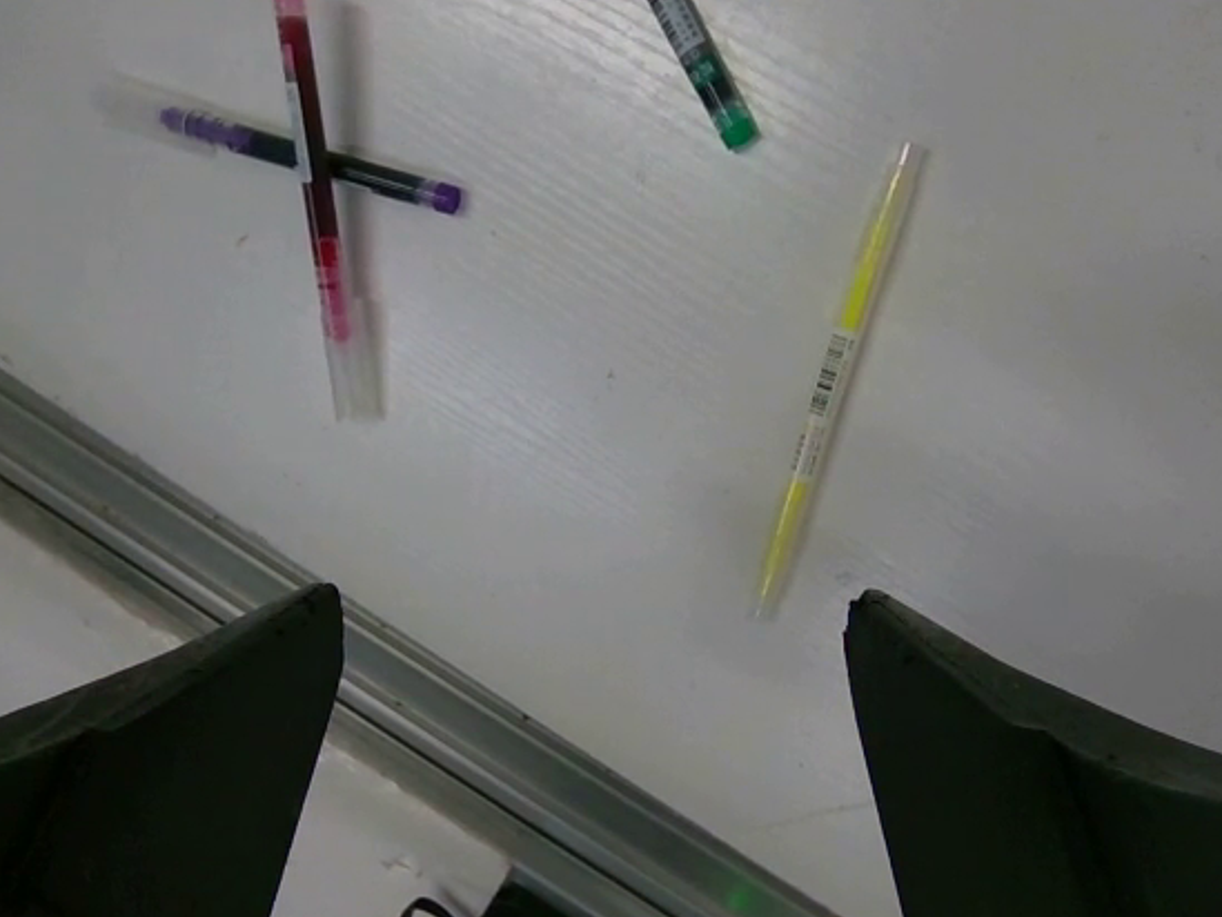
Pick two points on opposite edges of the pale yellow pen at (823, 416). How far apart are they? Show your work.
True size ≈ 15.1 cm
Endpoints: (760, 614), (911, 144)
Size in pixels = √((911 - 760)² + (614 - 144)²) = 494 px
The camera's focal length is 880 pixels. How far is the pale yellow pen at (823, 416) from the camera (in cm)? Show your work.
Distance from the camera = focal length · true size / size in pixels = 880 · 15.1 / 494 = 26.9 cm
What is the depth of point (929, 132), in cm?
23.8
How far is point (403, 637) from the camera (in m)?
0.346
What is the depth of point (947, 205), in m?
0.242
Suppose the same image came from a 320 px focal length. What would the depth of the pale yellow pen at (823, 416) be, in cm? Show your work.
Distance from the camera = focal length · true size / size in pixels = 320 · 15.1 / 494 = 9.8 cm
